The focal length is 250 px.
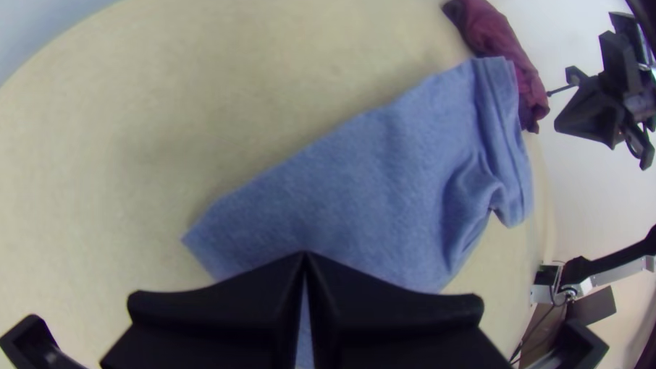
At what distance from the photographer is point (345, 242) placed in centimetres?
15.4

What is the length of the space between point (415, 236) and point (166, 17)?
258 mm

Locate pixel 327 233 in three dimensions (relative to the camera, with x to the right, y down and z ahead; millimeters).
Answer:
(0, 30, 150)

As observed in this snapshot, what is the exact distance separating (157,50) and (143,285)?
16.2 cm

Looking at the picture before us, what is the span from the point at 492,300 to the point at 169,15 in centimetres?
48.7

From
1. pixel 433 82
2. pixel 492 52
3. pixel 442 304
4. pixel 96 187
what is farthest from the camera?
pixel 492 52

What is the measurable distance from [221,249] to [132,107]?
111mm

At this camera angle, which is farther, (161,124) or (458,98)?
(458,98)

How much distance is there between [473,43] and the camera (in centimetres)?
31.3

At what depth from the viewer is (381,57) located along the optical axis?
8.72 inches

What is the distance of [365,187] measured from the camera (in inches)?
6.29

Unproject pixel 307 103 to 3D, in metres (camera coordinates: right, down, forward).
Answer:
(-0.014, -0.060, 0.177)

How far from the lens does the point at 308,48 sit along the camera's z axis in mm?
185

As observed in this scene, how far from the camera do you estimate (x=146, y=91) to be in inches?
4.93

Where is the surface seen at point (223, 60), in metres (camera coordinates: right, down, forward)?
(-0.073, -0.090, 0.152)

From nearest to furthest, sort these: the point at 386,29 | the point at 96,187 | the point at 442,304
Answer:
1. the point at 442,304
2. the point at 96,187
3. the point at 386,29

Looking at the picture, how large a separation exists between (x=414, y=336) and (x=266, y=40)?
203mm

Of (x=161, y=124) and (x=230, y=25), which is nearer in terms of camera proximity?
(x=161, y=124)

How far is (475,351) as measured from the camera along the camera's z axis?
3.4 centimetres

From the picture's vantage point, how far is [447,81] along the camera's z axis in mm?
192

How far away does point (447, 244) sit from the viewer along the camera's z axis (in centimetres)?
19.4

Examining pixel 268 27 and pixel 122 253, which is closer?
pixel 122 253

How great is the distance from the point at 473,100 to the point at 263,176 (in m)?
0.22
